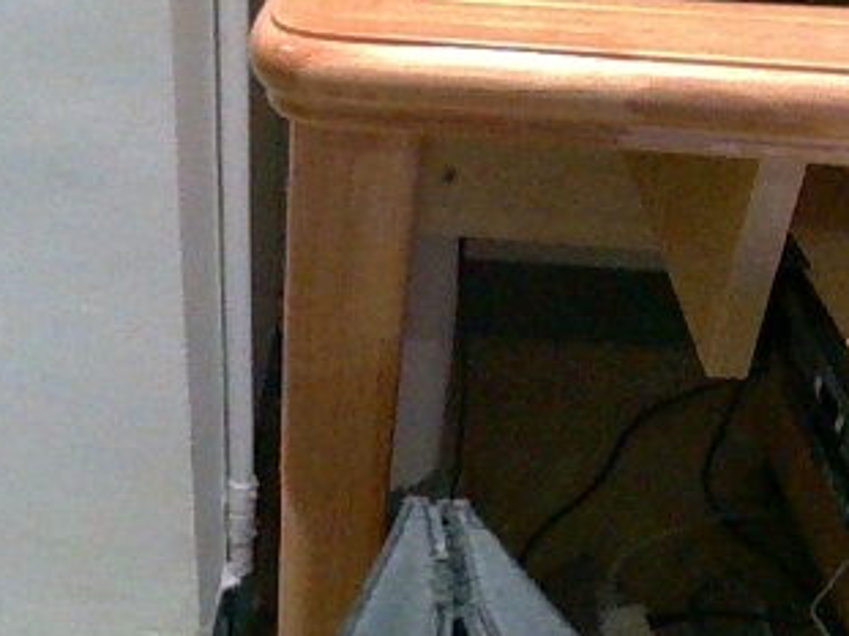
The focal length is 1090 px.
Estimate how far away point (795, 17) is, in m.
0.314
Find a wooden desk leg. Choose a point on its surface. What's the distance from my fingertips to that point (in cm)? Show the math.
Where the fingertips would meet: pixel (427, 539), depth ≈ 10.2 cm
Wooden desk leg: pixel (353, 178), depth ≈ 32.4 cm
Ahead = object depth - fingertip depth = 32.4 - 10.2 = 22.2 cm
Right of the fingertips ≈ -0.2 cm
Down from the fingertips ≈ -6.0 cm
Straight-line distance = √(ahead² + right² + down²) = √(22.2² + (-0.2)² + (-6.0)²) = 23.0 cm
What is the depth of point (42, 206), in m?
0.669
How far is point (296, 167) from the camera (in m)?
0.325
